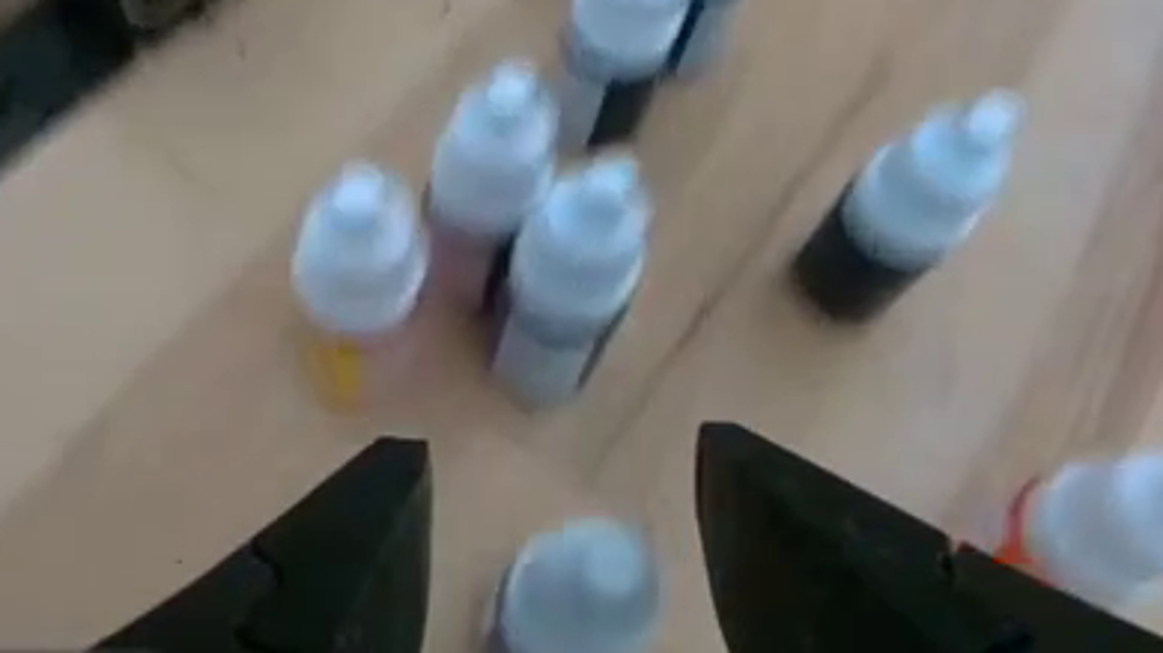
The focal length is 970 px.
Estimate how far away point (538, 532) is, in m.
0.149
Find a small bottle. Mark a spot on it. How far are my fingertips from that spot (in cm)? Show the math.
Where the fingertips would meet: at (567, 460), depth ≈ 10.9 cm
Small bottle: at (916, 201), depth ≈ 14.0 cm
Ahead = object depth - fingertip depth = 14.0 - 10.9 = 3.1 cm
Right of the fingertips ≈ 5.4 cm
Down from the fingertips ≈ -3.2 cm
Distance = √(ahead² + right² + down²) = √(3.1² + 5.4² + (-3.2)²) = 7.0 cm
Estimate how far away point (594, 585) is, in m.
0.102
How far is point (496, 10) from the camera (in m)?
0.194
